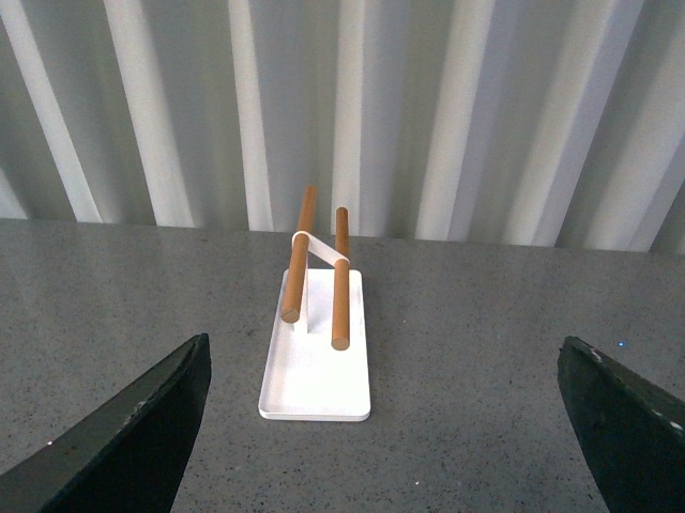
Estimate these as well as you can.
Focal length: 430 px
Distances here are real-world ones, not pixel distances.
**What's the as-the-crow-flies distance from the spot at pixel (368, 238) to the spot at pixel (160, 308)? Use a full sentence.**
From the spot at pixel (368, 238) to the spot at pixel (160, 308) it is 35cm.

**What's the as-the-crow-flies distance from the spot at pixel (468, 220) to the spot at pixel (425, 493)? Use a full sentence.**
From the spot at pixel (468, 220) to the spot at pixel (425, 493) it is 45cm.

**What's the as-the-crow-flies distance from the spot at pixel (122, 21) to the spot at pixel (482, 388)? Use a full sentence.**
From the spot at pixel (122, 21) to the spot at pixel (482, 388) it is 61cm.

**What's the range from the camera to the spot at pixel (368, 238)? Use a full sentence.**
The spot at pixel (368, 238) has a depth from the camera of 72cm.

**Which of the spot at pixel (482, 388) and the spot at pixel (122, 21) is at the greater distance from the camera? Use a full sentence.**
In this photo, of the spot at pixel (482, 388) and the spot at pixel (122, 21), the more distant one is the spot at pixel (122, 21).

**So is the spot at pixel (468, 220) further from the camera than 40cm, would you say?**
Yes.

